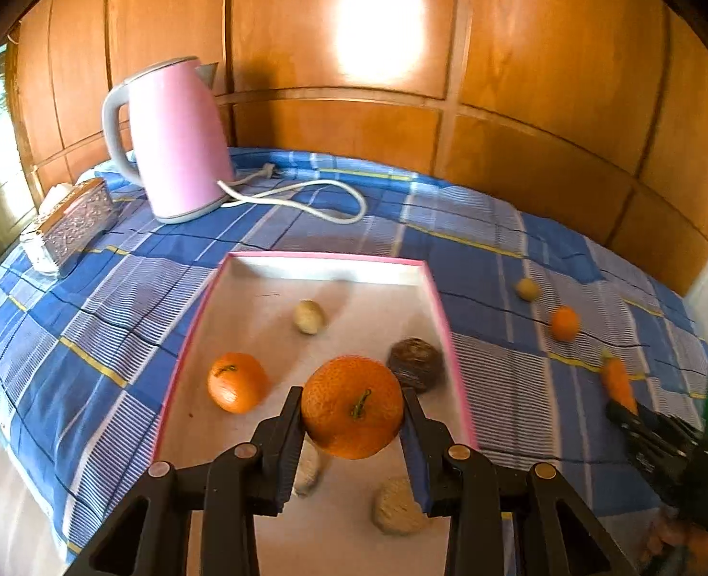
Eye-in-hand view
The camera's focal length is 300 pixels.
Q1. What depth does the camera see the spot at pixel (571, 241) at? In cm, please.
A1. 38.2 cm

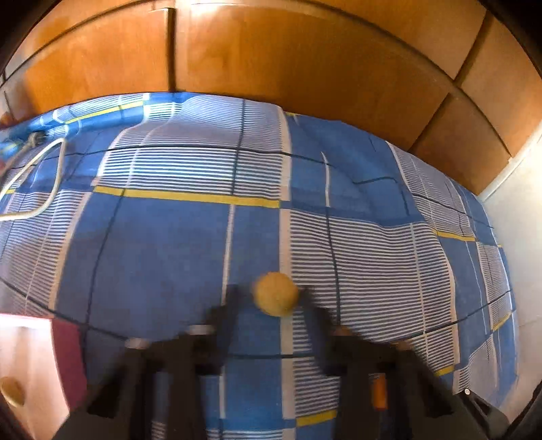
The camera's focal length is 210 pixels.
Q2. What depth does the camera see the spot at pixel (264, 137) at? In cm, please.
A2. 17.5 cm

